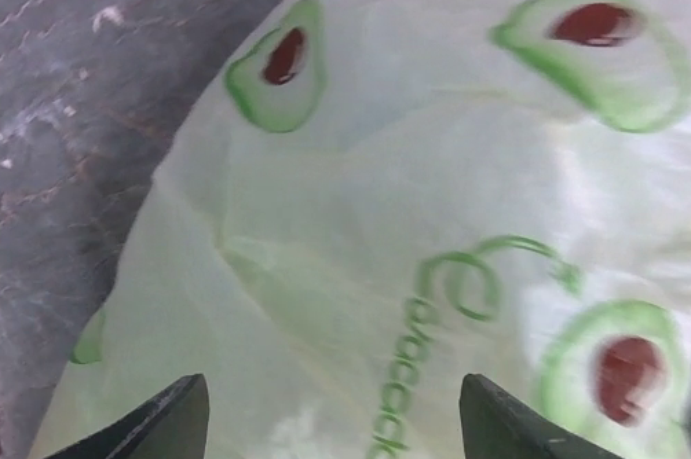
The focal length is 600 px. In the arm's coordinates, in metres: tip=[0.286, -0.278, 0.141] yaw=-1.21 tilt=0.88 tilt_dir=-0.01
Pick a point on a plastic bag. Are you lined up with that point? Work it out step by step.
Plastic bag: pixel (438, 188)
Spot straight below the gripper: (307, 375)
Error right in the image ≈ 0.025 m
Error up in the image ≈ 0.049 m
Image right, in the arm's axes = (cos(yaw), sin(yaw)) = (cos(-1.21), sin(-1.21)) = (0.353, -0.936)
Image up, in the arm's axes = (-sin(yaw), cos(yaw)) = (0.936, 0.353)
Move = error right · image right + error up · image up = 0.025 · (0.353, -0.936) + 0.049 · (0.936, 0.353) = (0.055, -0.006) m
Goal = tip + move = (0.286, -0.278) + (0.055, -0.006) = (0.341, -0.284) m
Length of the move = √(0.055² + (-0.006)²) = 0.055 m
Lined up (within 0.02 m)? 0.055 ≥ 0.02, so no
